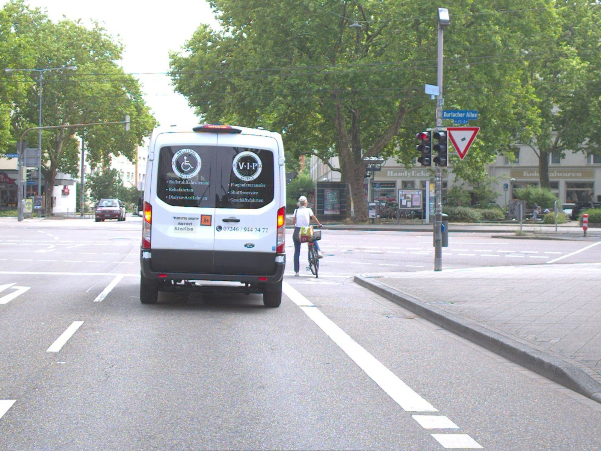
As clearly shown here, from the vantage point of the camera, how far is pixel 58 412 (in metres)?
9.01

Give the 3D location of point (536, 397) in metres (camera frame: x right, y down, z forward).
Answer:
(1.89, 1.37, 10.36)

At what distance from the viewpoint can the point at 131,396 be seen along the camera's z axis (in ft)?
32.1

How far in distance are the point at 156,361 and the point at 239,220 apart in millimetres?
5528

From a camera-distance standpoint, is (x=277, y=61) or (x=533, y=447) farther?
(x=277, y=61)

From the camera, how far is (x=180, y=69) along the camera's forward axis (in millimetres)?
73968

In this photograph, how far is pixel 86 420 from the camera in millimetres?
8697

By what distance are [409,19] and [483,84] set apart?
429 inches

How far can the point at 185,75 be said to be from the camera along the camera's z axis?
73.9 m

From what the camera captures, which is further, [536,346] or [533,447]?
[536,346]

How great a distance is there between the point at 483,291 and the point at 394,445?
12.7m

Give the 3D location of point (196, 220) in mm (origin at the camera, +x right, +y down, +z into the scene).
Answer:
(-1402, -64, 17366)

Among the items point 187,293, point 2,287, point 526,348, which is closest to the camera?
point 526,348

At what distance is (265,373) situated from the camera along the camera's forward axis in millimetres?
11369

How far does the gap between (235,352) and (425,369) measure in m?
2.01

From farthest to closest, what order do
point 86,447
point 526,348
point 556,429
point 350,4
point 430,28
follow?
point 430,28 > point 350,4 > point 526,348 > point 556,429 > point 86,447

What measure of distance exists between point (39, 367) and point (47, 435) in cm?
323

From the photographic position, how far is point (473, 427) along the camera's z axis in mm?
8786

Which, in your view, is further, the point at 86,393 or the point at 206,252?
the point at 206,252

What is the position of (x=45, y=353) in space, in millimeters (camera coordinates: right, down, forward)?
(-2432, 1208, 12244)

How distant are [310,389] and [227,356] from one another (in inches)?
87.4

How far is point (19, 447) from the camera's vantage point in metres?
7.75

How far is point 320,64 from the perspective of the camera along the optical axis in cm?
7041
